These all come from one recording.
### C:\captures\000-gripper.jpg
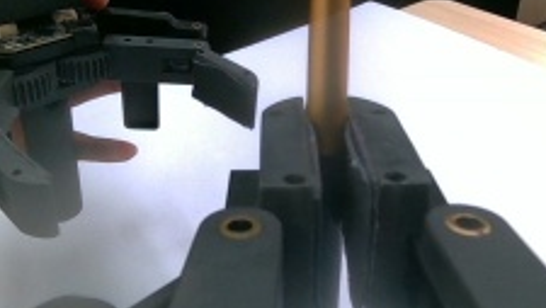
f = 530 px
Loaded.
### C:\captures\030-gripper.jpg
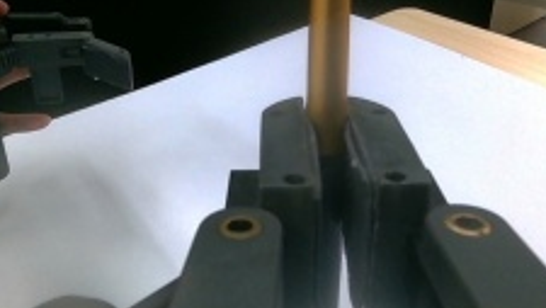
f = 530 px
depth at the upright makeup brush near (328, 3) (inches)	3.5
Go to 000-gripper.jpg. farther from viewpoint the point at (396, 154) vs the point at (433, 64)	point at (433, 64)
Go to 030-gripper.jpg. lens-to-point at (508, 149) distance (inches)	14.7
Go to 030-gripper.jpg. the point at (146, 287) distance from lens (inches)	12.7
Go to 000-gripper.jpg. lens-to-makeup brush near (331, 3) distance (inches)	3.5
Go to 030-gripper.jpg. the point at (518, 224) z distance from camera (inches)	12.4
